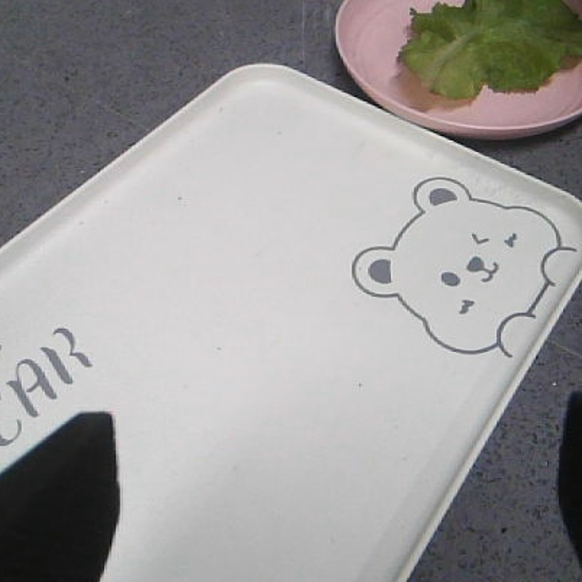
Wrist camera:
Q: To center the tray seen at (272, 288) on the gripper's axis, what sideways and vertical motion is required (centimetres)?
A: Left 3cm / down 8cm.
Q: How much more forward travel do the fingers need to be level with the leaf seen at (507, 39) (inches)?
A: 17in.
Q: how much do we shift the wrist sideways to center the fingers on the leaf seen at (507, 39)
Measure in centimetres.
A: Right 13cm.
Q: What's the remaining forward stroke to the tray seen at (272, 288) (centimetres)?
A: 26cm.
